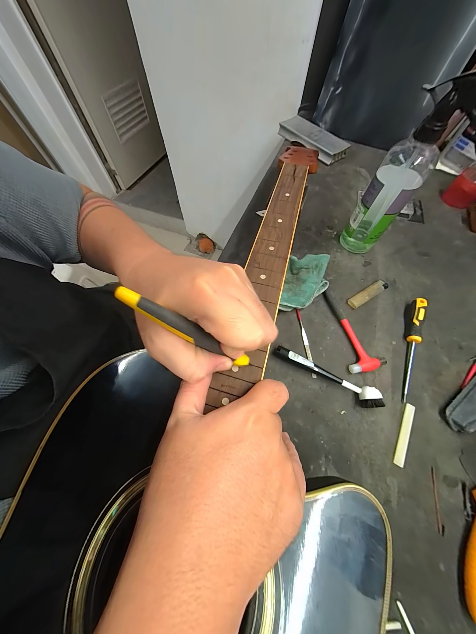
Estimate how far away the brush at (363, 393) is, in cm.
28.8
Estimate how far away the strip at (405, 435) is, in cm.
26.5
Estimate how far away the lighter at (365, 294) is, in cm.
35.6
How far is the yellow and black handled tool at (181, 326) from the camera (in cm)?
15.0
